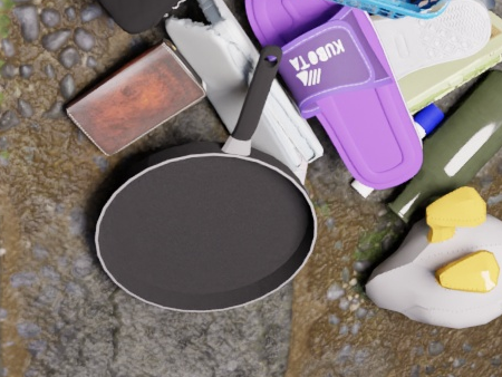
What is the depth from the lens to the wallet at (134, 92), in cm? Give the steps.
Edges: (83, 134), (188, 66)
Physical size across the view ≈ 12.3 cm
Apparent size = √((188 - 83)² + (134 - 66)²) = 125 px
Focal length ≈ 1020 px
Depth = focal length × physical size / apparent size = 1020 × 12.3 / 125 = 100.4 cm
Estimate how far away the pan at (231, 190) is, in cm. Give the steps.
Edges: (94, 230), (280, 56)
Physical size across the view ≈ 25.6 cm
Apparent size = √((280 - 94)² + (230 - 56)²) = 255 px
Depth = focal length × physical size / apparent size = 1020 × 25.6 / 255 = 102.4 cm
